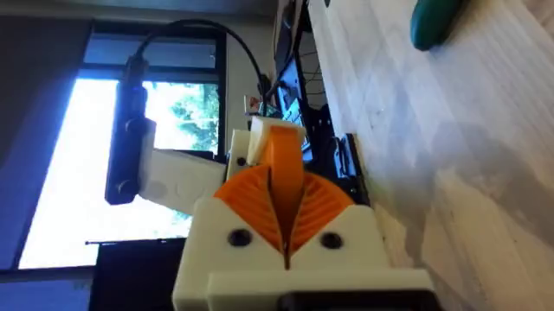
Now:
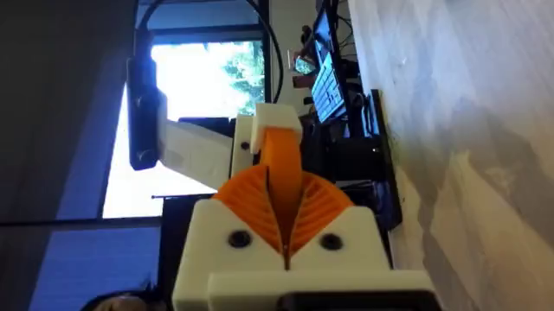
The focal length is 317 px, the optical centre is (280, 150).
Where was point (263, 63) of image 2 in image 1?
[216, 106]
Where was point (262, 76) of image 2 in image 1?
[212, 119]
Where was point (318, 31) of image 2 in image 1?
[282, 79]
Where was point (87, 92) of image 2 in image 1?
[17, 125]
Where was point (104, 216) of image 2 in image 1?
[21, 266]
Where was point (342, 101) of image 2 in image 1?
[308, 145]
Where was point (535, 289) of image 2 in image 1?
[534, 309]
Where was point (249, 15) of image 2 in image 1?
[205, 59]
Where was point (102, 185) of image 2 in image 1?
[23, 229]
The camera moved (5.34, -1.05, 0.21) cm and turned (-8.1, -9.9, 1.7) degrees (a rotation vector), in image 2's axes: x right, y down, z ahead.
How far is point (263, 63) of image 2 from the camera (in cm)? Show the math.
Match in image 1: (216, 106)
Lens distortion: small
Without the rotation = (216, 106) rotated by (8.1, 9.9, -1.7) degrees = (269, 62)
Shift in x = 269 − 263 = 6 px, too small to triangulate
Depth ≈ 270.4 cm
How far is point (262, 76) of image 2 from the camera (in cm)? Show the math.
Match in image 1: (212, 119)
Lens distortion: small
Without the rotation = (212, 119) rotated by (8.1, 9.9, -1.7) degrees = (265, 75)
Shift in x = 265 − 262 = 3 px, too small to triangulate
Depth ≈ 270.3 cm
